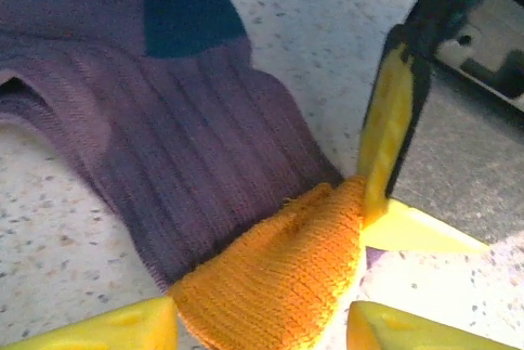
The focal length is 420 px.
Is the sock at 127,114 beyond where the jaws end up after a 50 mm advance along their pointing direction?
Yep.

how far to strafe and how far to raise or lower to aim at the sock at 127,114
That's 53 mm to the left and 17 mm up.

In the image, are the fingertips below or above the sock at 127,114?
The fingertips appear below the sock at 127,114 in the image.

